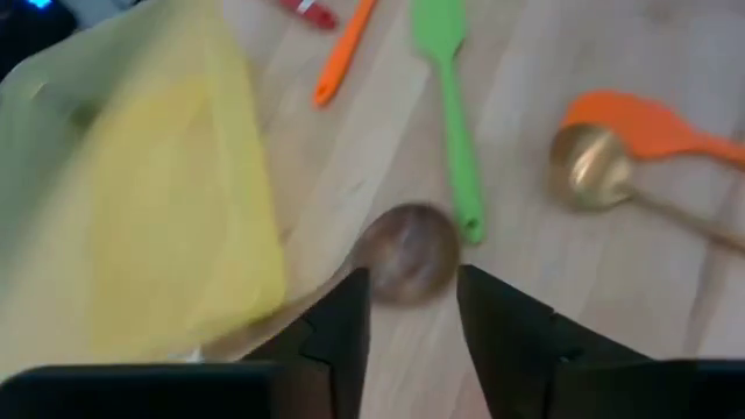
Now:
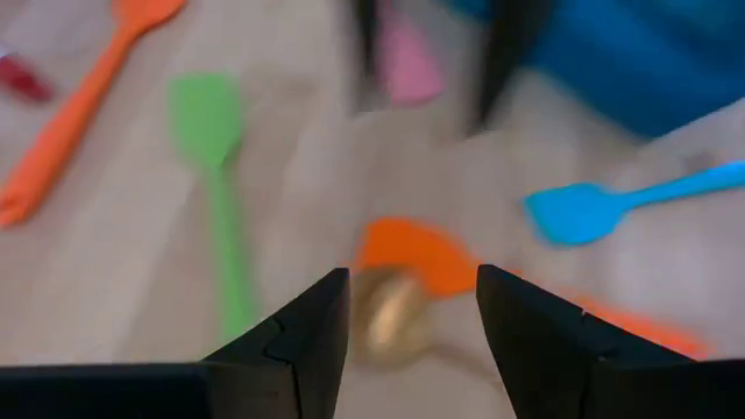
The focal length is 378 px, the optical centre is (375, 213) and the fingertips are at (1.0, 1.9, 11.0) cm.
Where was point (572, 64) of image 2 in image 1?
out of view
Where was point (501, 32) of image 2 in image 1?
out of view
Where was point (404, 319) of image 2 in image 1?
[601, 167]
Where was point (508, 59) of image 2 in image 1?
out of view
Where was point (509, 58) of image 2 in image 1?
out of view
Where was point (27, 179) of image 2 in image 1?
[332, 74]
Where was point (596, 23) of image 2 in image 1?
out of view
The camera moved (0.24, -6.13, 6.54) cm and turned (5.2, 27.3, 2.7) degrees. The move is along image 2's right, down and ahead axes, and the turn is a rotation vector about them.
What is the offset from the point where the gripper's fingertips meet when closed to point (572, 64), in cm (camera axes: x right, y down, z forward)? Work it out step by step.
In image 1: out of view, so can't triangulate
Depth by eye: about 27.7 cm
Right of the camera = (x - centre x) * depth / focal length = (572 - 375) * 27.7 / 378 = 14.4 cm
Down from the camera = (y - centre y) * depth / focal length = (64 - 213) * 27.7 / 378 = -10.9 cm
Offset = (right, down, depth) - fingertips = (14.4, -10.9, 27.7) - (1.0, 1.9, 11.0) = (13.4, -12.8, 16.7) cm
Is that point where the fingertips would close? no
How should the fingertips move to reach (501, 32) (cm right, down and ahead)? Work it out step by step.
In image 1: out of view, so can't triangulate
Depth by eye: about 12.3 cm
Right of the camera = (x - centre x) * depth / focal length = (501 - 375) * 12.3 / 378 = 4.1 cm
Down from the camera = (y - centre y) * depth / focal length = (32 - 213) * 12.3 / 378 = -5.9 cm
Offset = (right, down, depth) - fingertips = (4.1, -5.9, 12.3) - (1.0, 1.9, 11.0) = (3.1, -7.8, 1.3) cm
Is that point where the fingertips would close? no
